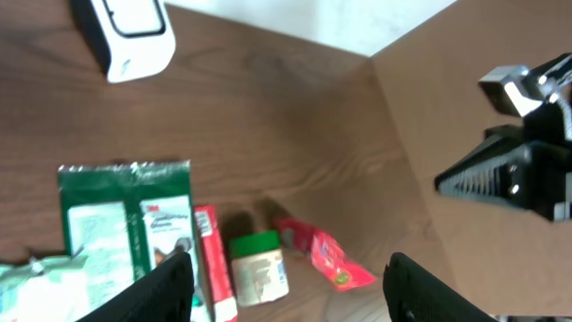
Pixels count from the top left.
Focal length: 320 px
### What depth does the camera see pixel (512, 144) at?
around 27.0 centimeters

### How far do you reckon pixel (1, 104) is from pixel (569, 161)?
around 51.4 centimeters

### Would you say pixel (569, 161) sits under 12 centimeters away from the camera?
no

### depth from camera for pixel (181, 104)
around 46.1 centimeters

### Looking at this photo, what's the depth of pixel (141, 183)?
around 37.2 centimeters

